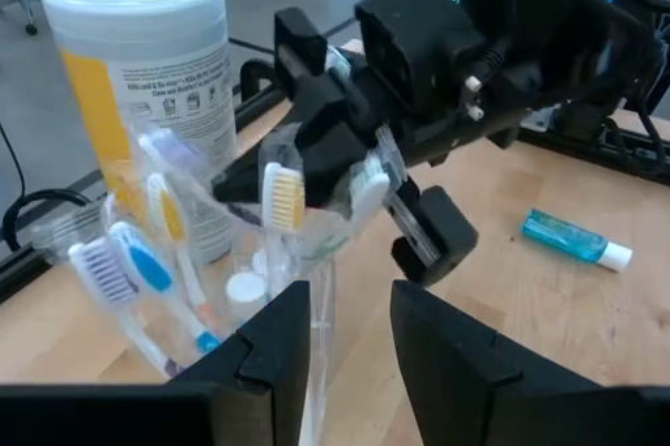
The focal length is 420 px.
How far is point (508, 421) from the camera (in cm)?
5.4
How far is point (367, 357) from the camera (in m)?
0.311
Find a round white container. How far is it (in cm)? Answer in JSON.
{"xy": [139, 29], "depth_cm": 22.8}
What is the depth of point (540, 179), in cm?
47.9
